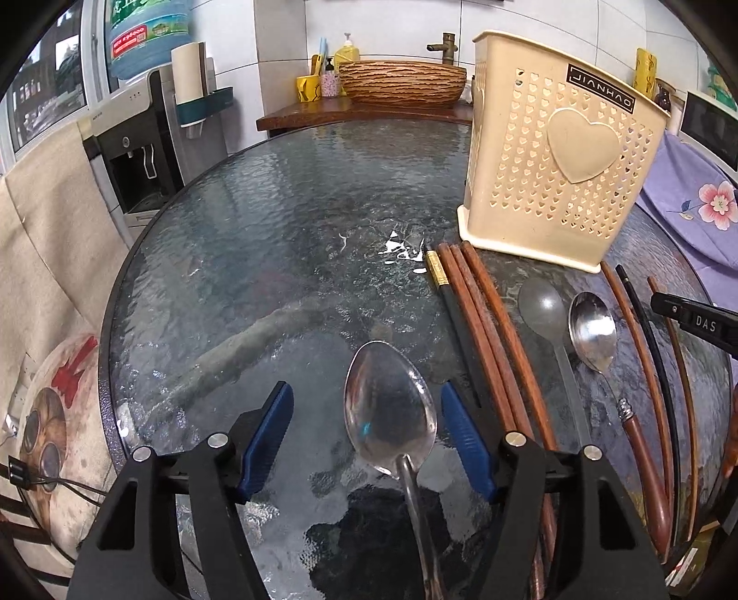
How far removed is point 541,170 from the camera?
13.9cm

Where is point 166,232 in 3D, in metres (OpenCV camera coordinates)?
(-0.211, -0.081, 0.233)

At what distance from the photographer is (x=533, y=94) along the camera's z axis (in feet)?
0.338

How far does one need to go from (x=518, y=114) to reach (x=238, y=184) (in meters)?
0.305

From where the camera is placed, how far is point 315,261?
0.624ft

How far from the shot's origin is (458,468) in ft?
0.337

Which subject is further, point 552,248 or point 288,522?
point 552,248

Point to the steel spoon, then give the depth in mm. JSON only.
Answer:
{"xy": [390, 411], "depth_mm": 99}

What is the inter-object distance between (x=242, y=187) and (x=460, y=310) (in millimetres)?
280

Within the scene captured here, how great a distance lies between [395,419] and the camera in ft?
0.320

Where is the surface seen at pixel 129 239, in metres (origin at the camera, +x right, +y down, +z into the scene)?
(-0.847, -0.251, 0.714)

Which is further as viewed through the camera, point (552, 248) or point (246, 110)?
point (246, 110)

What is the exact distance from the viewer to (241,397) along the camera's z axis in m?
0.125

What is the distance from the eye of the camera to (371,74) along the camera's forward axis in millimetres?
538

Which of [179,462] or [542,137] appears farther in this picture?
[542,137]

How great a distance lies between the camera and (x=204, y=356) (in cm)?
14.0

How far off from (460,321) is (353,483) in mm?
100

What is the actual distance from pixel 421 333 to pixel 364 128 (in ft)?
1.533
